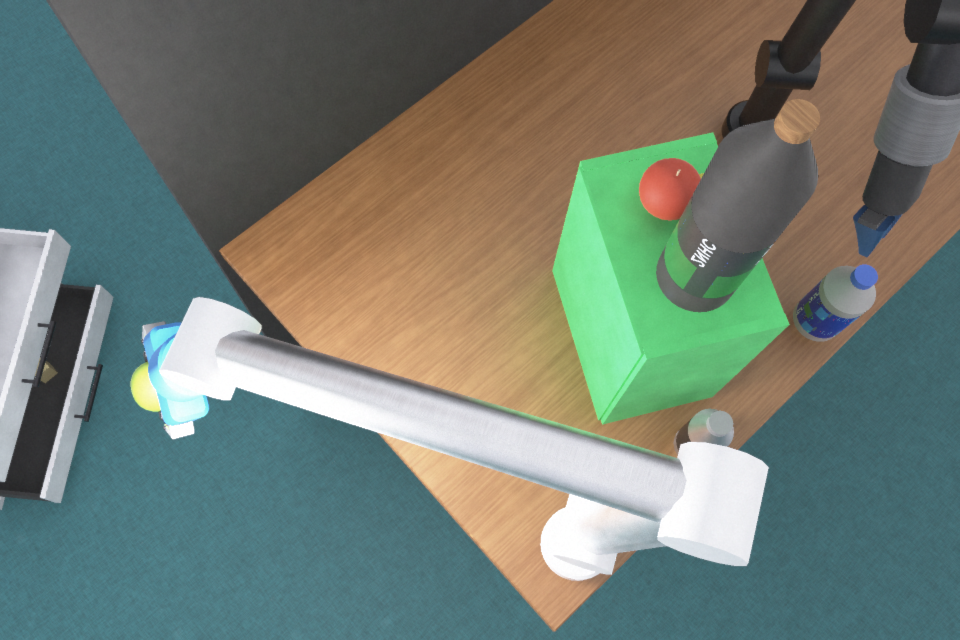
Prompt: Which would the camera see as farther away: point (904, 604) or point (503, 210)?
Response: point (904, 604)

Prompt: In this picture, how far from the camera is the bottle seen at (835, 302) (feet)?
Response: about 3.8 feet

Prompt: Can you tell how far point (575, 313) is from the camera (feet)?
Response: about 3.9 feet

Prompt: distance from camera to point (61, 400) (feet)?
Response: about 7.0 feet

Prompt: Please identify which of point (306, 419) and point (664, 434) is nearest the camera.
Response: point (664, 434)

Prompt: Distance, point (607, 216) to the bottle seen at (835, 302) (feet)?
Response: about 1.2 feet

